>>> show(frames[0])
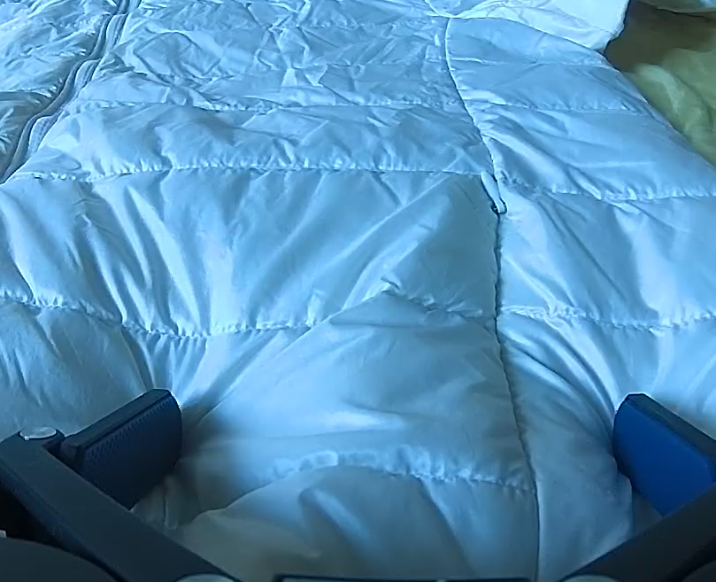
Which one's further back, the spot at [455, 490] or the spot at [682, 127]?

spot at [682, 127]

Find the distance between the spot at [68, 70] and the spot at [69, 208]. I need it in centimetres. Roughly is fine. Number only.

16

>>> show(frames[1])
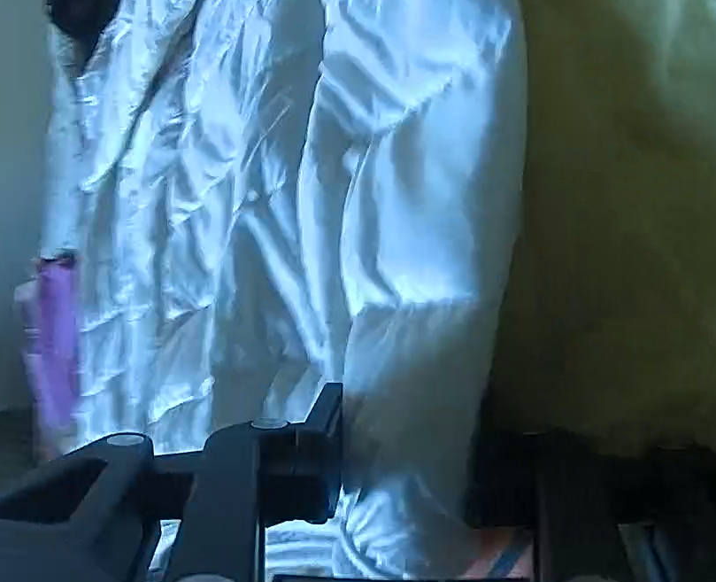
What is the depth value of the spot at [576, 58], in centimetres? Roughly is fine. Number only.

13

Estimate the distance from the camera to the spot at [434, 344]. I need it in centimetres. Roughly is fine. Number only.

11

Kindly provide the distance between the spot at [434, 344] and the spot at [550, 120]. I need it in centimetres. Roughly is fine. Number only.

6

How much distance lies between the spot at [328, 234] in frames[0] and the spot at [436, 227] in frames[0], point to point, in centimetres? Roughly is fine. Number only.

3

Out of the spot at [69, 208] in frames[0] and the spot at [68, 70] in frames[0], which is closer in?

spot at [69, 208] in frames[0]

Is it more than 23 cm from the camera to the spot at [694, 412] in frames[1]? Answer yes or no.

No

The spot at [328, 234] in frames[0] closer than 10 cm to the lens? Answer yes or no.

No

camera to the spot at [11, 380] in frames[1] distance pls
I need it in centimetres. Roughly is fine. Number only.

229

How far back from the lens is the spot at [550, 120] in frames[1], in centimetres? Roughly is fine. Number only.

13

